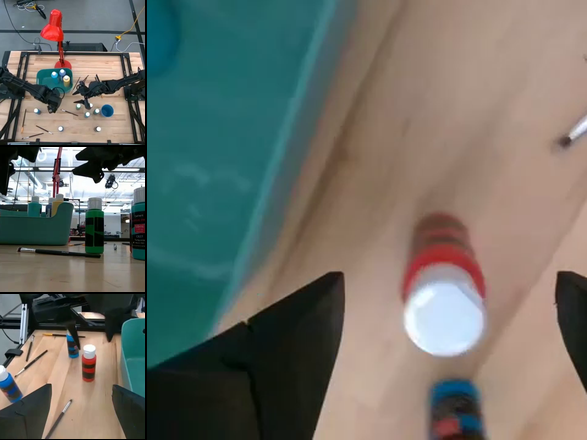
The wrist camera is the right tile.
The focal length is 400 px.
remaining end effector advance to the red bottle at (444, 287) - 1.9 centimeters
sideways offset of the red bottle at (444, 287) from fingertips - left 0.1 centimeters
